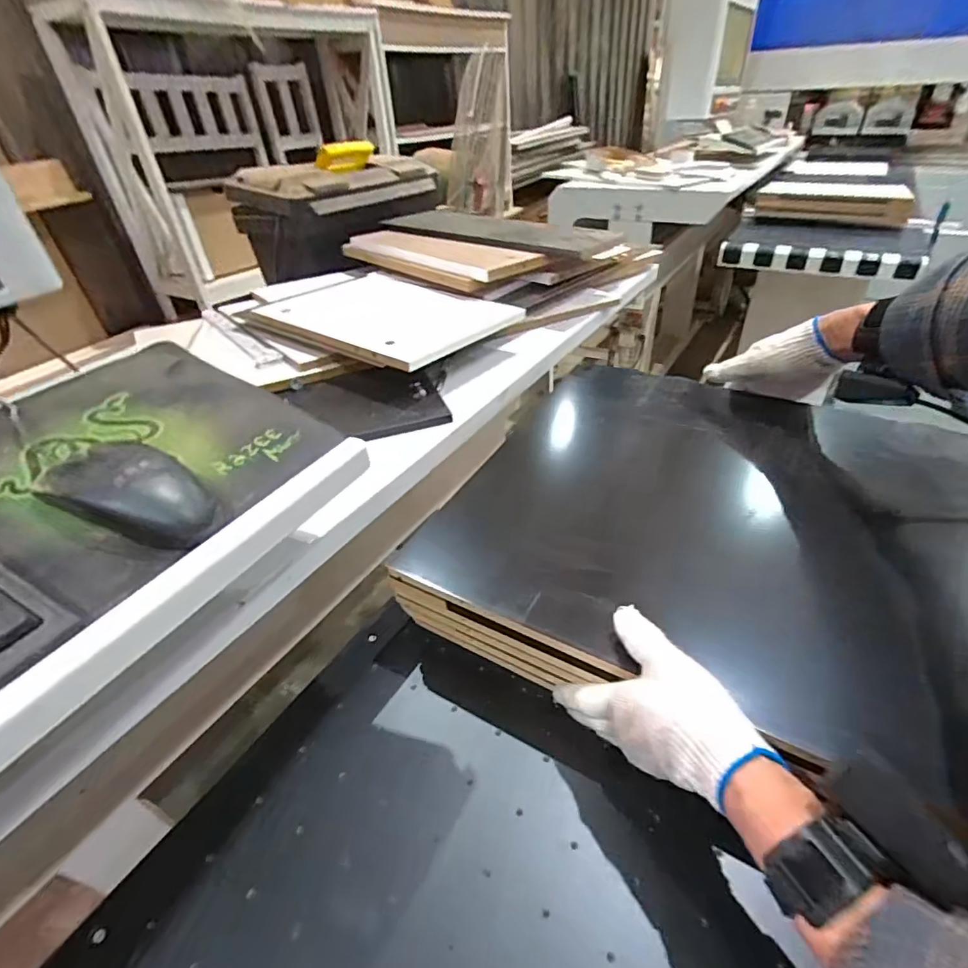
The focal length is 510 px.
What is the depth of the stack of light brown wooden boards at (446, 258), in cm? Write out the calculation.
Endpoints: (342, 247), (525, 275)
Actual span ≈ 32.6 cm
Span in the image = √((525 - 342)² + (275 - 247)²) = 185 px
Distance = focal length × actual span / span in the image = 510 × 32.6 / 185 = 89.9 cm
